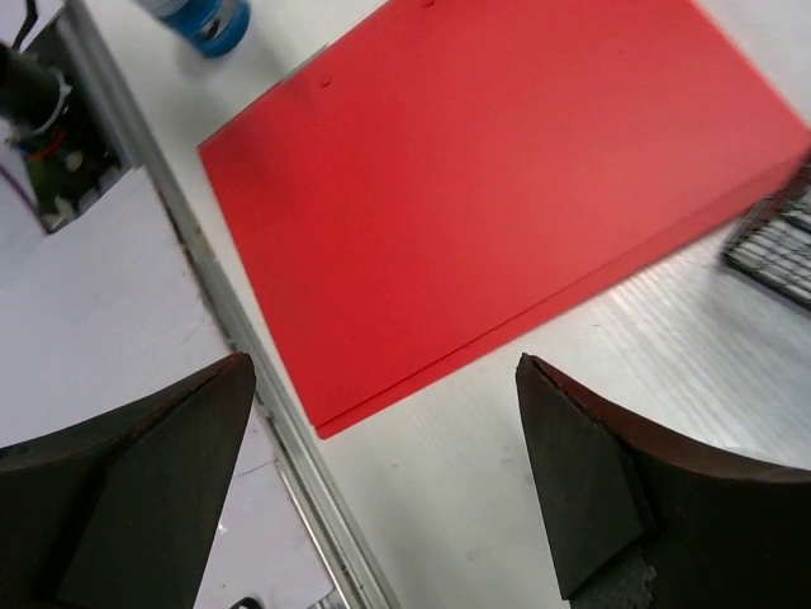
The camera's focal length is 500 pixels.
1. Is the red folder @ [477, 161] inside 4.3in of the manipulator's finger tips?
no
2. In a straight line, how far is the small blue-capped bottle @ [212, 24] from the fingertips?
371mm
